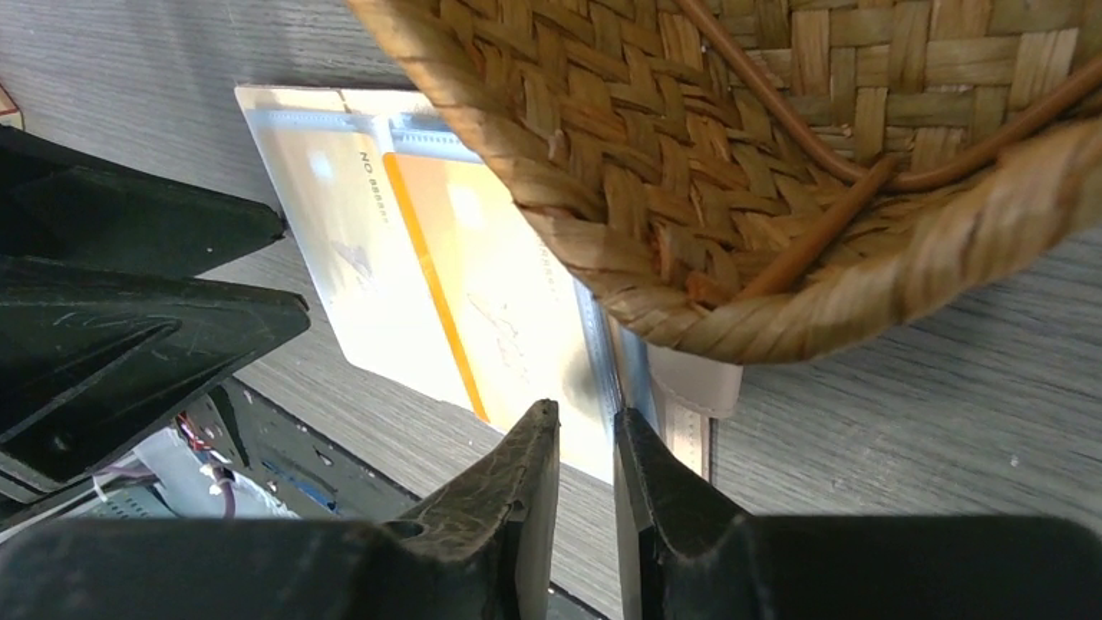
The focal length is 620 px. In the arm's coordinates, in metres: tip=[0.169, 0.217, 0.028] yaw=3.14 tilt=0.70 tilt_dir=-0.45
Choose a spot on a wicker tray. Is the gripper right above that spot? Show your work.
Wicker tray: at (667, 187)
Going straight down, the gripper lands at: (618, 388)
Error right in the image: about 0.034 m
Error up in the image: about 0.072 m
Image right, in the arm's axes = (cos(yaw), sin(yaw)) = (cos(3.14), sin(3.14)) = (-1.000, 0.002)
Image up, in the arm's axes = (-sin(yaw), cos(yaw)) = (-0.002, -1.000)
Move = error right * image right + error up * image up = 0.034 * (-1.000, 0.002) + 0.072 * (-0.002, -1.000) = (-0.034, -0.072) m
Target = tip + move = (0.169, 0.217) + (-0.034, -0.072) = (0.135, 0.145) m
Distance to move = sqrt((-0.034)^2 + (-0.072)^2) = 0.080 m
Lined up (within 0.02 m)? 0.080 >= 0.02, so no
